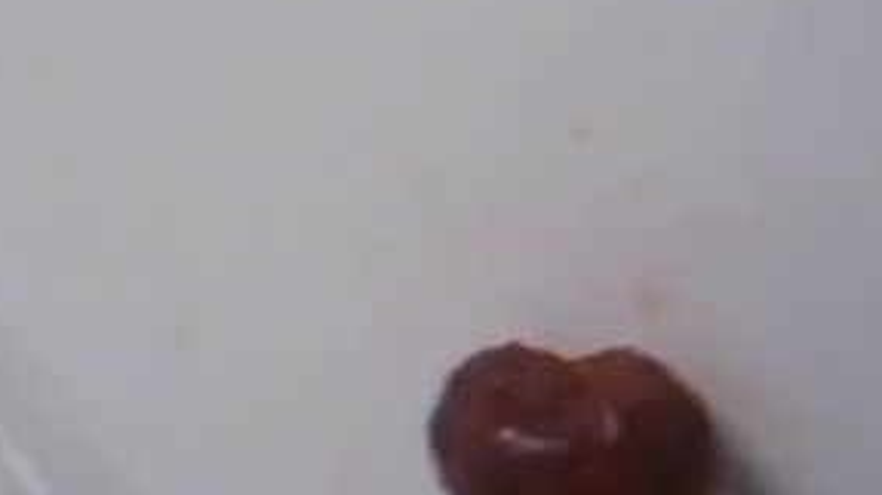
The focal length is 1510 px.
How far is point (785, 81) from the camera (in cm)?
13.1
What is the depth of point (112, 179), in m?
0.159
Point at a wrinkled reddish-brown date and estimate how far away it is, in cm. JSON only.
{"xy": [576, 462], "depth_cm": 12.5}
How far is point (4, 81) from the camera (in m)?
0.161
